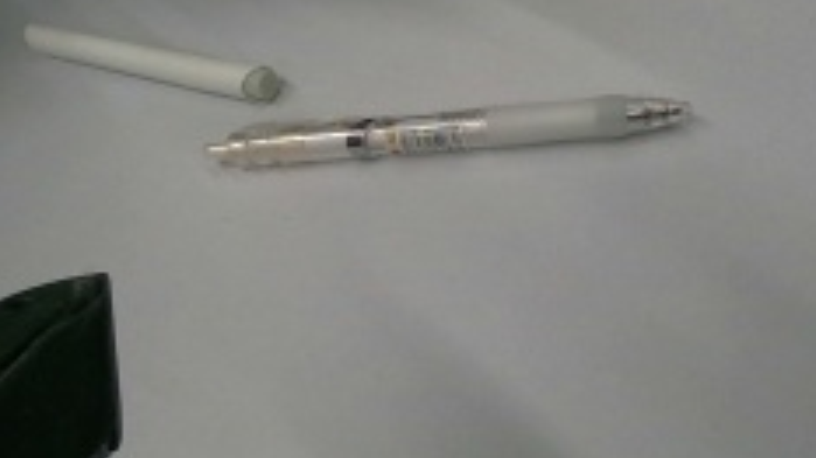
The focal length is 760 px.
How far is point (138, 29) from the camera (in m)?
0.320
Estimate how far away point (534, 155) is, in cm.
21.2
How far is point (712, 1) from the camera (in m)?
0.222
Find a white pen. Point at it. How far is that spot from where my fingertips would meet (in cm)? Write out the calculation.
Where the fingertips would meet: pixel (461, 285), depth ≈ 11.2 cm
White pen: pixel (274, 145), depth ≈ 23.9 cm
Forward = object depth - fingertip depth = 23.9 - 11.2 = 12.7 cm
Right of the fingertips ≈ -4.9 cm
Down from the fingertips ≈ -3.7 cm
Distance = √(forward² + right² + down²) = √(12.7² + (-4.9)² + (-3.7)²) = 14.1 cm
